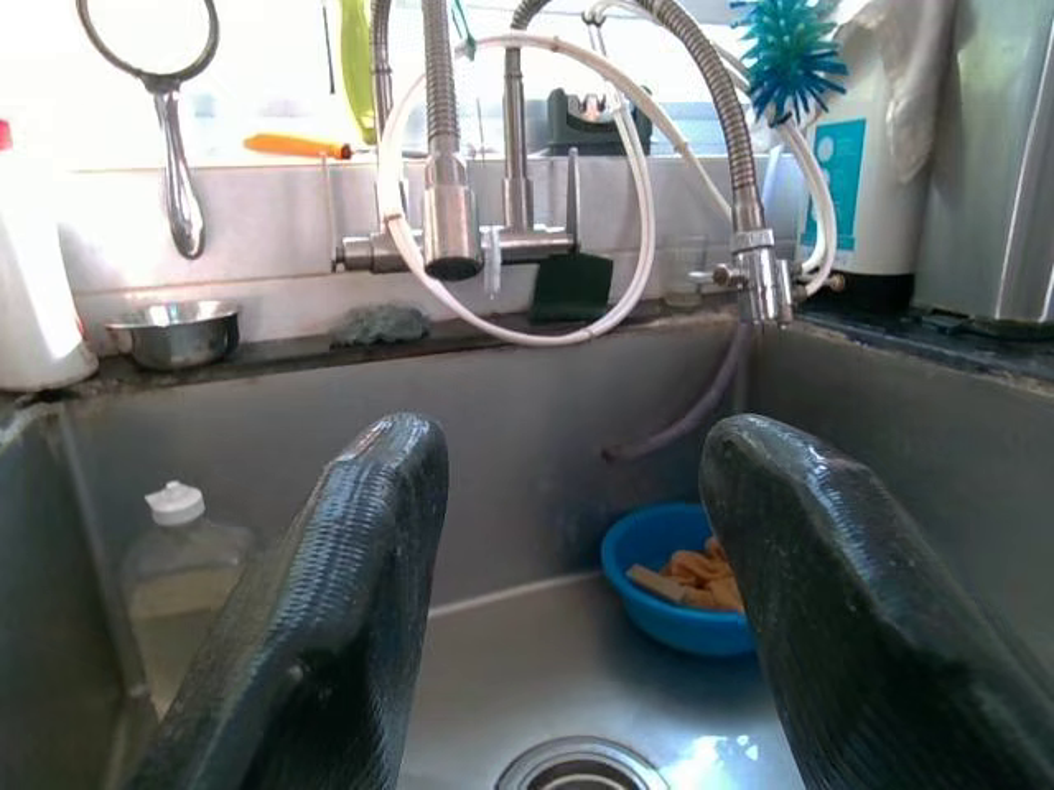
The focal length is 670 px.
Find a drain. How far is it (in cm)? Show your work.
Pixel: (565, 764)
Edges: (511, 763), (648, 763)
Apparent size = 648 - 511 = 137 px
True size ≈ 8.4 cm
Distance from the camera = focal length · true size / apparent size = 670 · 8.4 / 137 = 41.1 cm
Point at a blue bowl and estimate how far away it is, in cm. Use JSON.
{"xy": [661, 530], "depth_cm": 56.8}
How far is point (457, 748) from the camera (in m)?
0.426
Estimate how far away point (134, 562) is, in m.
0.403
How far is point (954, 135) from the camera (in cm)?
46.2
